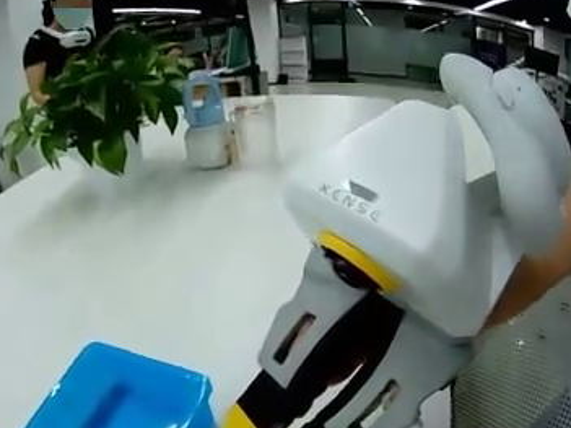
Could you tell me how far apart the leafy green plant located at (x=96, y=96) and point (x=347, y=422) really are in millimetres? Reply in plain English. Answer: Approximately 567 millimeters.
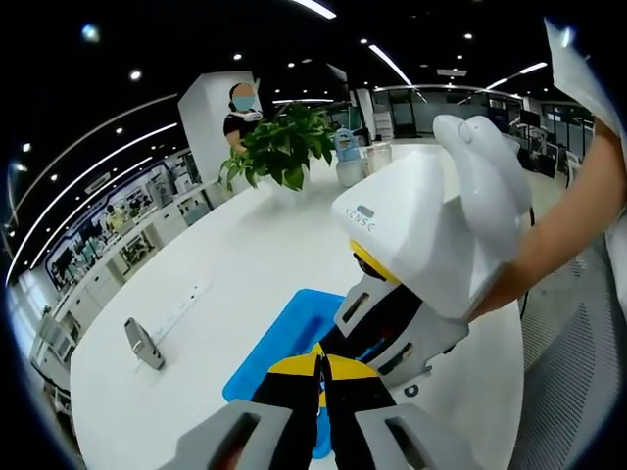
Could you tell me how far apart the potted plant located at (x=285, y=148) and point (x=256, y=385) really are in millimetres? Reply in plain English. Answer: Approximately 505 millimeters.
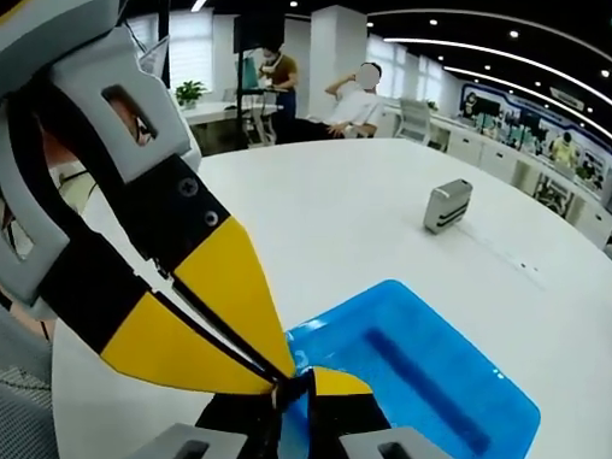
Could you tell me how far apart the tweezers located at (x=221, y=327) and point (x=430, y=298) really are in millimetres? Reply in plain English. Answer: Approximately 245 millimeters.
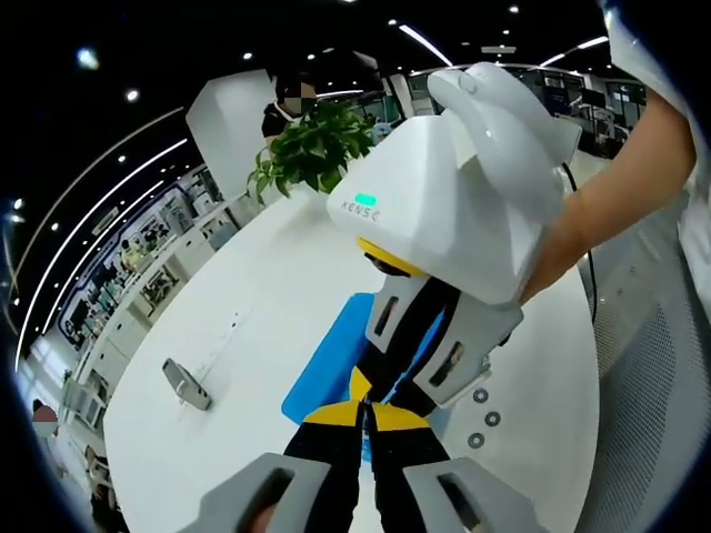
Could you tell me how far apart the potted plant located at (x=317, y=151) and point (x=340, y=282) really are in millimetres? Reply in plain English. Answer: Approximately 314 millimeters.
